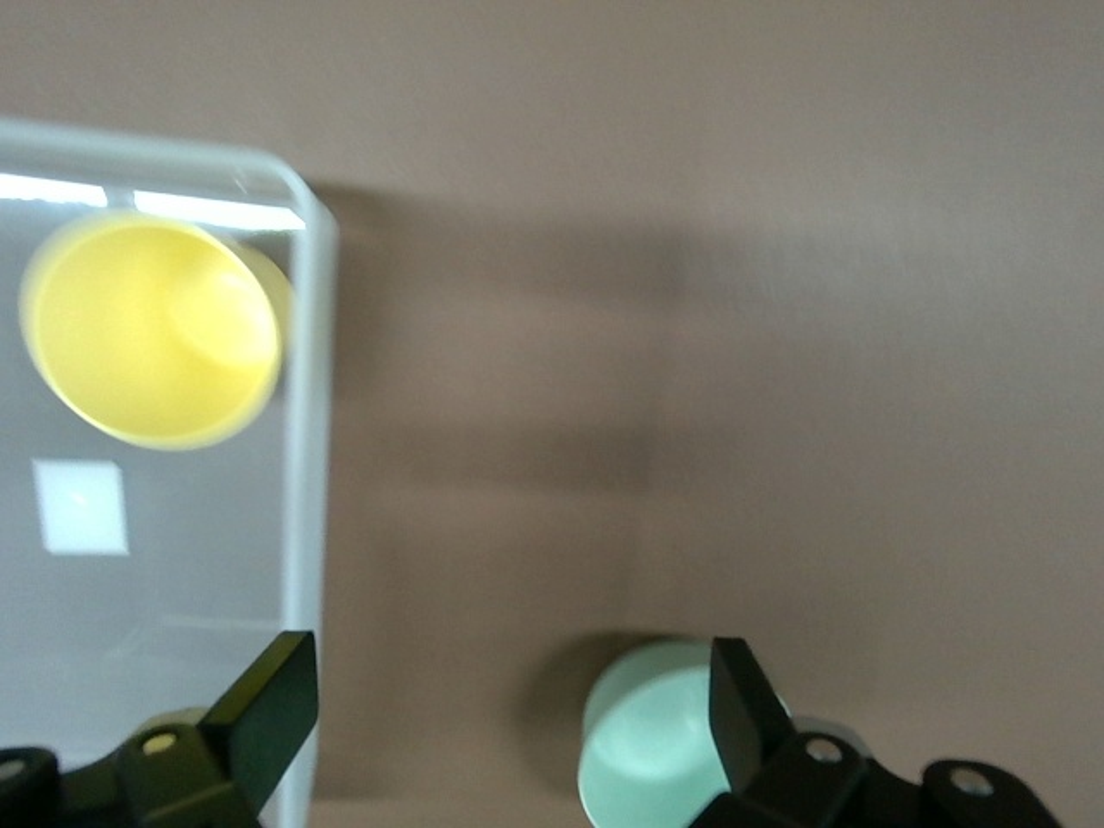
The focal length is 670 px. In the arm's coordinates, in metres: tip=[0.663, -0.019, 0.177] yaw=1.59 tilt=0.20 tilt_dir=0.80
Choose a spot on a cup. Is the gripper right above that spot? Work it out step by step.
Cup: pixel (156, 319)
Where the gripper would land: (485, 467)
Gap right in the image ≈ -0.132 m
Gap up in the image ≈ 0.080 m
Image right, in the arm's axes = (cos(yaw), sin(yaw)) = (cos(1.59), sin(1.59)) = (-0.019, 1.000)
Image up, in the arm's axes = (-sin(yaw), cos(yaw)) = (-1.000, -0.019)
Move = gap right · image right + gap up · image up = -0.132 · (-0.019, 1.000) + 0.080 · (-1.000, -0.019) = (-0.077, -0.134) m
New position = tip + move = (0.663, -0.019) + (-0.077, -0.134) = (0.586, -0.153) m
Distance to move = √((-0.077)² + (-0.134)²) = 0.155 m
Lined up (within 0.02 m)? 0.155 ≥ 0.02, so no
